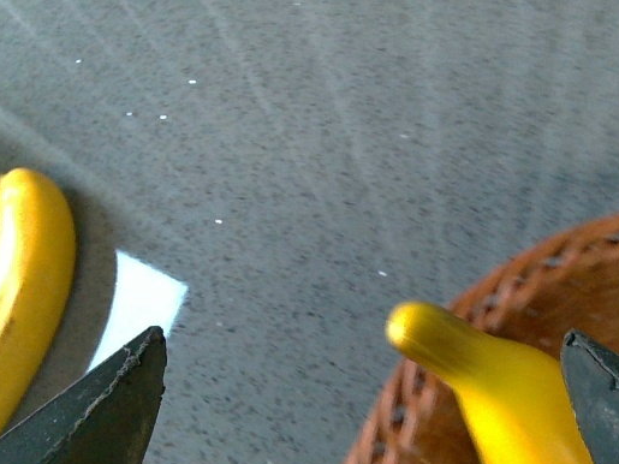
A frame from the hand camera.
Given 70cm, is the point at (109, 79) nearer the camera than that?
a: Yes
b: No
a
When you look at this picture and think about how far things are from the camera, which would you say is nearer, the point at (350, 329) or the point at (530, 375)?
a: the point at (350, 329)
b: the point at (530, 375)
b
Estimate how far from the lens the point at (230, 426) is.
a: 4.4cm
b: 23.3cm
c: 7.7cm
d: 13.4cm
b
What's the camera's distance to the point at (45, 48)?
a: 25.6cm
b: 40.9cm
b
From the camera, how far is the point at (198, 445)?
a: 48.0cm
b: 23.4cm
b
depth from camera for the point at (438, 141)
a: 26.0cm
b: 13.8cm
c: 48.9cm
a
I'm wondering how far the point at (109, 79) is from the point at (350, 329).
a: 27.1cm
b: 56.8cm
a
